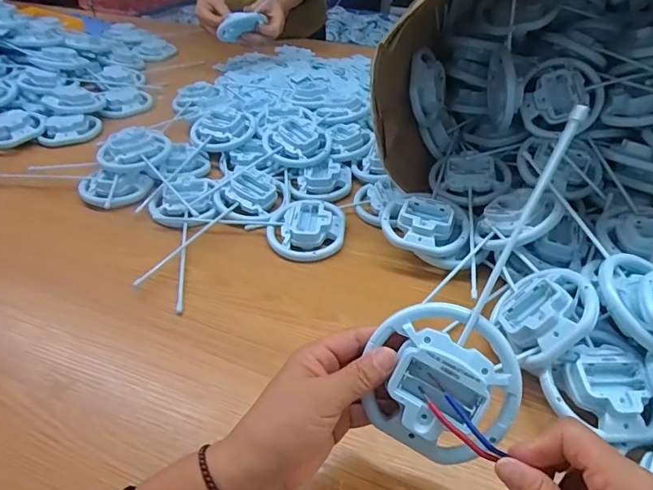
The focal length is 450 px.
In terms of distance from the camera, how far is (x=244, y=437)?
278 millimetres

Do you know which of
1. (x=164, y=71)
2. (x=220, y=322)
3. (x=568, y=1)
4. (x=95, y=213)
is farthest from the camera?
(x=164, y=71)

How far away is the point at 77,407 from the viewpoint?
43.7 centimetres

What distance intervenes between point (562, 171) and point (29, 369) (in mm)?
649

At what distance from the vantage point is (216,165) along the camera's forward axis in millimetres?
778

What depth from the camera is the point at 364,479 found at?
36.9 centimetres

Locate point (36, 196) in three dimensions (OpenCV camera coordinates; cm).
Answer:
(-49.3, -8.3, 78.8)

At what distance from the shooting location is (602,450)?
0.231 meters

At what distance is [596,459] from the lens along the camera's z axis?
0.750 feet

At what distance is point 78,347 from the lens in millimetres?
489

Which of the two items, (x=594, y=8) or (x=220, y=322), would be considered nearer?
(x=220, y=322)

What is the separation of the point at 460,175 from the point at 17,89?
0.932 meters

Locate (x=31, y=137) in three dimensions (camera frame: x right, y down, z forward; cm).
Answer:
(-56.3, -20.6, 88.5)

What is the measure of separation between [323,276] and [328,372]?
9.81 inches

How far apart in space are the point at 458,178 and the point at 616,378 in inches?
11.94

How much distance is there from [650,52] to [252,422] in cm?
61.3

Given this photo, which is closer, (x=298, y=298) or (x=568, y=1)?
(x=298, y=298)

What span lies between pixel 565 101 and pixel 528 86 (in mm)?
51

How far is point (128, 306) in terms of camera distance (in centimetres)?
51.7

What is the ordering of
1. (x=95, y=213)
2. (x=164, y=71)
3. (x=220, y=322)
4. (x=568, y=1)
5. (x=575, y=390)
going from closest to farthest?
(x=575, y=390) < (x=220, y=322) < (x=568, y=1) < (x=95, y=213) < (x=164, y=71)

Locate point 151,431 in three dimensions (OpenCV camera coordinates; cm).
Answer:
(-15.4, 16.4, 40.5)

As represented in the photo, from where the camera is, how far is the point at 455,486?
0.364 metres

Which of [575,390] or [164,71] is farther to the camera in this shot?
[164,71]
